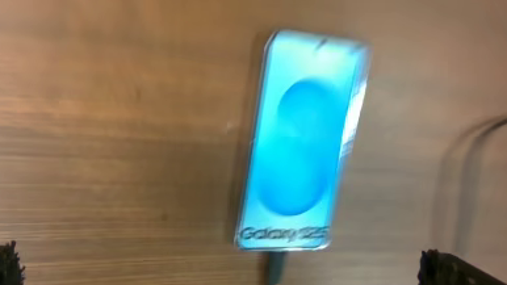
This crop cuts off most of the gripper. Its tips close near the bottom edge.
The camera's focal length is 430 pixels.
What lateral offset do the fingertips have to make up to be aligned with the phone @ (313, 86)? Close to 2.2 inches right.
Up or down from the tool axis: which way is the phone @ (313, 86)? You'd move down.
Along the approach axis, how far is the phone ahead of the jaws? Still 7.5 inches.
